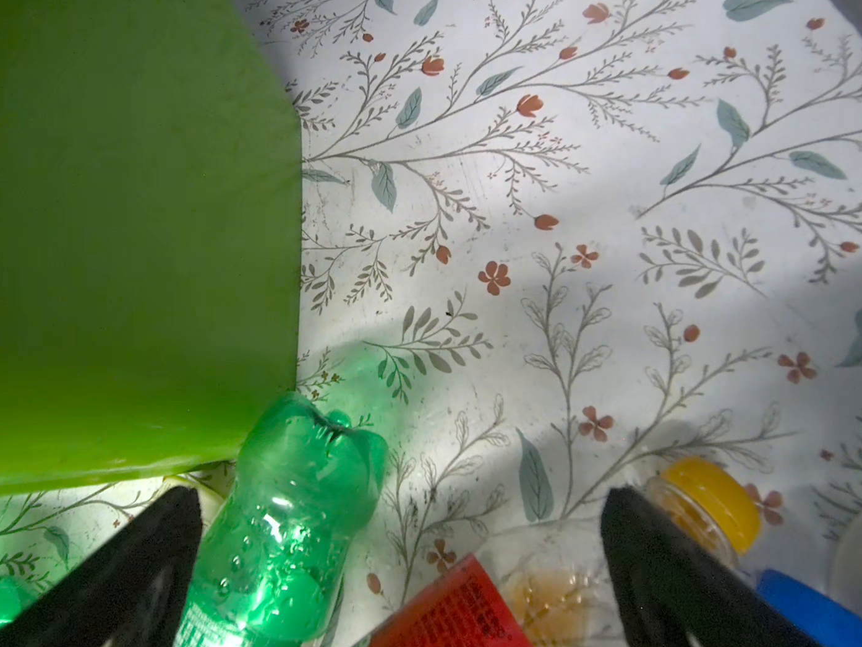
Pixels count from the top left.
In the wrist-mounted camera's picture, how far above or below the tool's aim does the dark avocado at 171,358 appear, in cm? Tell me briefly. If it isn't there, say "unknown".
unknown
Where in the image do you see a green bottle, and how far from the camera (in cm)? If it isn't there, say "unknown".
292,521, 15.2 centimeters
Locate a red-labelled bottle and estimate the distance from the camera (cm). If it isn't there, say "unknown".
452,611, 11.9 centimeters
